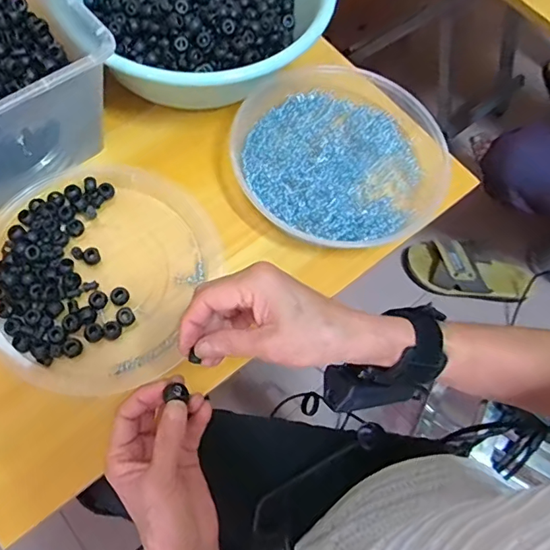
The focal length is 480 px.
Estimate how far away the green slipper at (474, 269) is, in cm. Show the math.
Edges: (401, 254), (527, 287)
Real size parallel to the image plane ~ 27.7 cm
Apparent size = sqrt((527 - 401)**2 + (287 - 254)**2) = 130 px
Depth = focal length * real size / apparent size = 480 * 27.7 / 130 = 102.3 cm
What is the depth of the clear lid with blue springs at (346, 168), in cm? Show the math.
Edges: (230, 156), (450, 156)
Real size parallel to the image plane ~ 24.4 cm
Apparent size = 450 - 230 = 220 px
Depth = focal length * real size / apparent size = 480 * 24.4 / 220 = 53.2 cm
